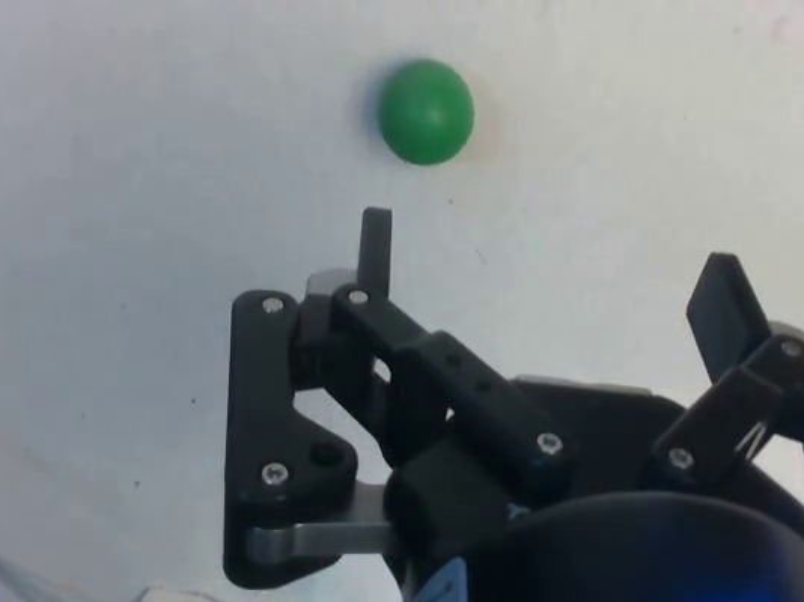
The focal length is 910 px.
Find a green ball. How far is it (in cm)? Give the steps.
Pixel: (426, 110)
Endpoints: (425, 59), (425, 164)
Span in the image = 164 - 59 = 105 px
Actual span ≈ 4.3 cm
Distance from the camera = focal length * actual span / span in the image = 910 * 4.3 / 105 = 37.3 cm
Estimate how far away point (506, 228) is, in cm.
46.4
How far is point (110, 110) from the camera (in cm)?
43.3
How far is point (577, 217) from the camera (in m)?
0.46
